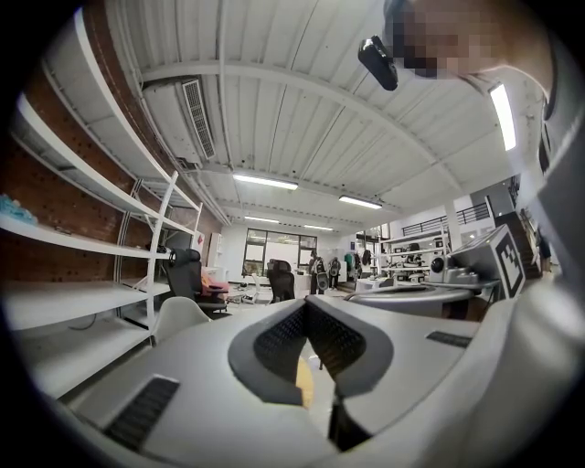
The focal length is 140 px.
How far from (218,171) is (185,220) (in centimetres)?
127.5

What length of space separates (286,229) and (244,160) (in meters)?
2.749

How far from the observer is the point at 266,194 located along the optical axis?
3.491 meters

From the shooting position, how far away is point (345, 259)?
19.353ft

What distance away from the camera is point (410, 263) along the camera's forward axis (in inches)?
115.14

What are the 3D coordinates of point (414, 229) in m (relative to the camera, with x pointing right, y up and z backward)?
(4.103, -0.027, -4.183)

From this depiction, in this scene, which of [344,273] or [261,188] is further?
[344,273]

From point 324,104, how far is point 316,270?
339.4 centimetres

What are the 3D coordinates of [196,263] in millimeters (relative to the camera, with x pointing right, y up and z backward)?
(-1594, -527, -1763)

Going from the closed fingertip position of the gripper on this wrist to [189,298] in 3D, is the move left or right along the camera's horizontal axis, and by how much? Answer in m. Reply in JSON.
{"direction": "left", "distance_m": 1.078}

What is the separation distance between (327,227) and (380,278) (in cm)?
233.3

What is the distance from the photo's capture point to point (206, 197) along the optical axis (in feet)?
9.224

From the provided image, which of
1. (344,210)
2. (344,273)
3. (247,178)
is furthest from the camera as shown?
(344,273)

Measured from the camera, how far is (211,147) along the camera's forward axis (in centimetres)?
162.7

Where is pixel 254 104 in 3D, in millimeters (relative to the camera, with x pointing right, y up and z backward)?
(-567, 1500, -1264)

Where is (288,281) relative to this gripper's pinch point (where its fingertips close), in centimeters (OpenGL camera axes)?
(-17.8, -62.3, -157.2)

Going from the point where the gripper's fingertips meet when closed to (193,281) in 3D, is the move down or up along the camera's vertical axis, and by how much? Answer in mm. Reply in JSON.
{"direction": "down", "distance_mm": 682}

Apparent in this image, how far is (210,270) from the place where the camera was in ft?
9.694

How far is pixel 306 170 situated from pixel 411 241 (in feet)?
10.262

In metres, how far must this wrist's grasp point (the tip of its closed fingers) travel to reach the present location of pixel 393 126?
1.945

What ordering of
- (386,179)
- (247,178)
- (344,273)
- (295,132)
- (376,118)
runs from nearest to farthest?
(376,118), (295,132), (247,178), (386,179), (344,273)

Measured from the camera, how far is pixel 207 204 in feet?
10.365

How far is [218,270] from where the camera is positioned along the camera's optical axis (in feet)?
11.271

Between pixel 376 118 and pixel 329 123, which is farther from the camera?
pixel 329 123

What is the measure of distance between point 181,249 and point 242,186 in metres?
2.513

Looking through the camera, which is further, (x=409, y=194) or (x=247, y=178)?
(x=409, y=194)

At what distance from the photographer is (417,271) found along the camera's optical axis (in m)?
2.755
